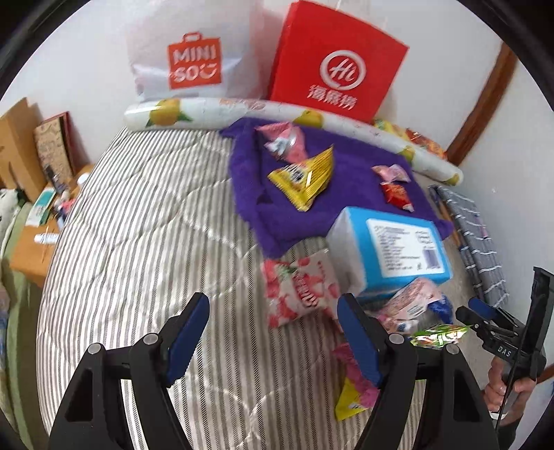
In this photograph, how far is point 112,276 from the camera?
172mm

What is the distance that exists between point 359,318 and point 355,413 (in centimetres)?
14.8

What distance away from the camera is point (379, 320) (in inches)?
7.75

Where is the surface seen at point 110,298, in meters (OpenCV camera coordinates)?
(-0.162, 0.057, 0.160)

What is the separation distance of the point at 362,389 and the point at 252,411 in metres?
0.100

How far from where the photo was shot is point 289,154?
0.933ft

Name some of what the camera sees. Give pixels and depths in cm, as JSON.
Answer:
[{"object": "purple fleece cloth", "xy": [350, 173], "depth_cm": 34.3}]

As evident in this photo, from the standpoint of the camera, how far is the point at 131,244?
19.5 cm

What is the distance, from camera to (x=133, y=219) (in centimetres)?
21.1

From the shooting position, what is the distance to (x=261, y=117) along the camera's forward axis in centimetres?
31.0

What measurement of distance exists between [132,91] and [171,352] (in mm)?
577

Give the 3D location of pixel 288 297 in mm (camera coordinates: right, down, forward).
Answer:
(14, 51, 189)

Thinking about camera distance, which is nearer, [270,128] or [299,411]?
[299,411]

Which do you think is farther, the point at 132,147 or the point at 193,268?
the point at 132,147

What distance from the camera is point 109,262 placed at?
0.178 m

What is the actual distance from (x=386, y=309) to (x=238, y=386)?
16.8 centimetres

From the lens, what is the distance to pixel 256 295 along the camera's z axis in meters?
0.201

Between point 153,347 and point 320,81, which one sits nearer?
point 153,347
